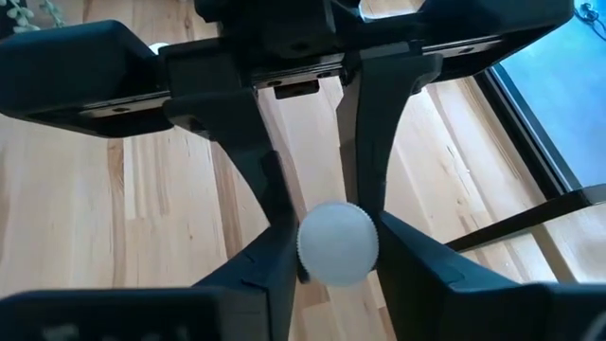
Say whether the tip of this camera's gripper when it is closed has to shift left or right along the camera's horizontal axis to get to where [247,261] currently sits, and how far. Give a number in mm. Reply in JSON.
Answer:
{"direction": "left", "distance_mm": 24}

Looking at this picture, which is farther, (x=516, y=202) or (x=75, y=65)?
(x=516, y=202)

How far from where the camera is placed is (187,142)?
33.8 cm

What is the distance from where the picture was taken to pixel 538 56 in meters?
2.028

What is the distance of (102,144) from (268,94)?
0.192m

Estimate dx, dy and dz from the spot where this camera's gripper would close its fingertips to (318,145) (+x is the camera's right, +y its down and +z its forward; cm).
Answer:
(0.1, -4.9, 26.1)

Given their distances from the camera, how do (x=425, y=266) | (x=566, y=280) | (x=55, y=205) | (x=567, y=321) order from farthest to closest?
(x=55, y=205) > (x=566, y=280) > (x=425, y=266) > (x=567, y=321)

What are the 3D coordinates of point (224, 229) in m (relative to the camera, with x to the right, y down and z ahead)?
(-0.084, 0.059, 0.305)

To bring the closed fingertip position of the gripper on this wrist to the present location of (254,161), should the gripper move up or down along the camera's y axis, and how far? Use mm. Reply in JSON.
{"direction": "up", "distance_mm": 22}

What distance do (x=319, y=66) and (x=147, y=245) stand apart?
0.825 ft

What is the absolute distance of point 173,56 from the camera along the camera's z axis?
101mm

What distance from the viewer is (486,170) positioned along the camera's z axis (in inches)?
15.93

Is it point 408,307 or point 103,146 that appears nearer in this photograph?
point 408,307

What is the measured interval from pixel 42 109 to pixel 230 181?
0.243 metres

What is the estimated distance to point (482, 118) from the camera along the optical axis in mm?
445

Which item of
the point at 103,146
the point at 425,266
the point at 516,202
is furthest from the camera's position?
the point at 516,202

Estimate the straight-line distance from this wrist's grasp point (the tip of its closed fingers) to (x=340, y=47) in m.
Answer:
0.065

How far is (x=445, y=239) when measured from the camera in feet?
1.142

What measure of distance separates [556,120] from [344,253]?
224.2 centimetres

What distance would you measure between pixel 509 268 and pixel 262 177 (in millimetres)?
357

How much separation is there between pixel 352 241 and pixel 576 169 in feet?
6.928

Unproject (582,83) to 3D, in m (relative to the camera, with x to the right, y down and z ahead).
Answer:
(1.785, -0.565, 1.984)

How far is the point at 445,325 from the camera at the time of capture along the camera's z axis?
2.38 inches

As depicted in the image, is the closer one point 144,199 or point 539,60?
point 144,199

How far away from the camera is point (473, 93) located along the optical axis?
465mm

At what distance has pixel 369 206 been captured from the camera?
0.132 metres

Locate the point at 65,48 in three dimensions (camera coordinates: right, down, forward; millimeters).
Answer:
(-68, -34, 84)
